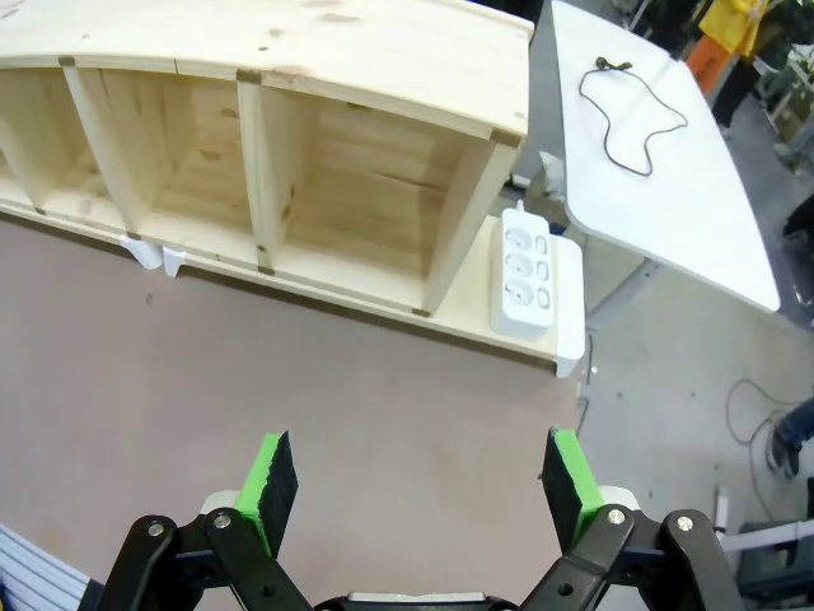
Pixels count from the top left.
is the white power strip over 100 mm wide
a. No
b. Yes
a
